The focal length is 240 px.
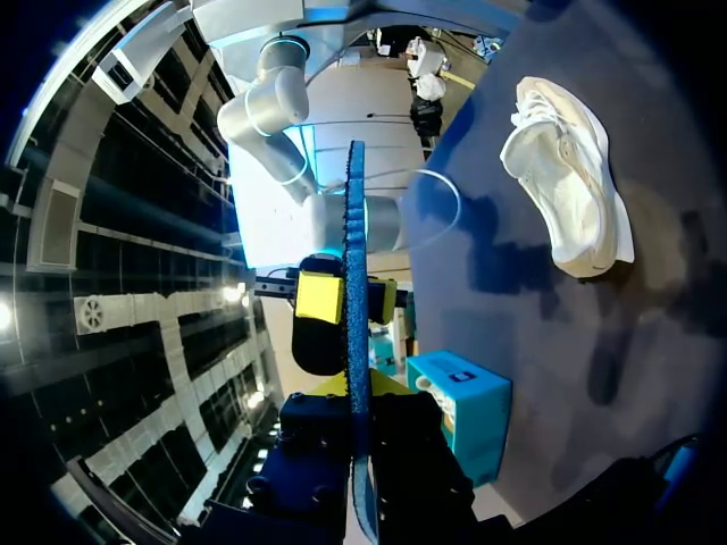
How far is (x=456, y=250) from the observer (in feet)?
2.070

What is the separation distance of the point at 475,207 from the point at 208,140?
5.769m

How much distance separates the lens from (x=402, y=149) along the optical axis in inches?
85.98

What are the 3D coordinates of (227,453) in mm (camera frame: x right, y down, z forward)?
(-2926, 3850, 3603)

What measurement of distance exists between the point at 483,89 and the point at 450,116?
182.2cm

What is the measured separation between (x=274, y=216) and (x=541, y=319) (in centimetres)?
173.4

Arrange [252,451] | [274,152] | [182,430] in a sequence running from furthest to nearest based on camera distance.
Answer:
[252,451], [182,430], [274,152]

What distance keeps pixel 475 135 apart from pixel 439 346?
0.676 meters

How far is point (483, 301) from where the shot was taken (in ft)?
1.685

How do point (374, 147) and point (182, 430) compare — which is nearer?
point (374, 147)

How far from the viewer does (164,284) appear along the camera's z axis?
3.053m

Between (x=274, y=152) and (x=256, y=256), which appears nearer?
(x=274, y=152)

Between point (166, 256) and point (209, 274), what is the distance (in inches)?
48.57

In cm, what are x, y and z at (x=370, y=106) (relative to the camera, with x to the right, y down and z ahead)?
(10.3, -182.4, 207.4)

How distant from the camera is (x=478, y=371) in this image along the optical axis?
0.494 m

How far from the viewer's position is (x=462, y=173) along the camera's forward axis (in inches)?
20.72

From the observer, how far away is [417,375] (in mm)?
691

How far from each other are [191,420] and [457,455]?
4.750 m

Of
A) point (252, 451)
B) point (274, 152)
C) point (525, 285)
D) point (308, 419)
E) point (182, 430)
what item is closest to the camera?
point (308, 419)

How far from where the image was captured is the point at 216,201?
4.517 metres

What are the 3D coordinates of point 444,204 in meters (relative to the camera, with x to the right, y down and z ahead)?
(0.248, -0.217, 0.660)

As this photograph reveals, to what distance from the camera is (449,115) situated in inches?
68.21
